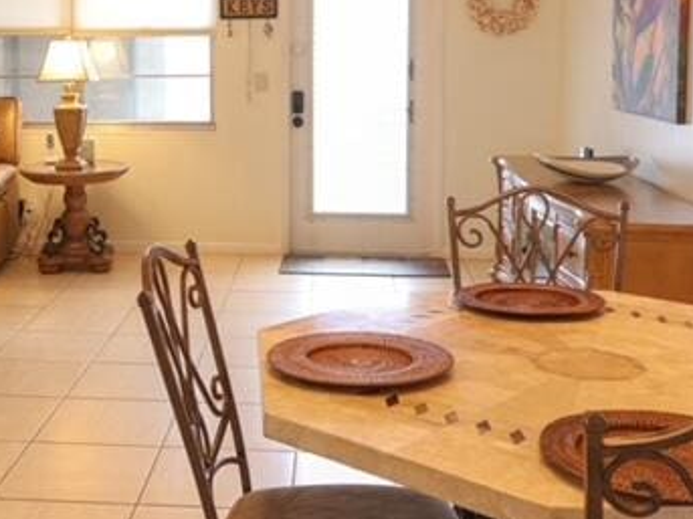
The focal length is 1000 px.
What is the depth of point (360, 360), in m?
1.91
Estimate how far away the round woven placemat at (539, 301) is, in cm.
234.6
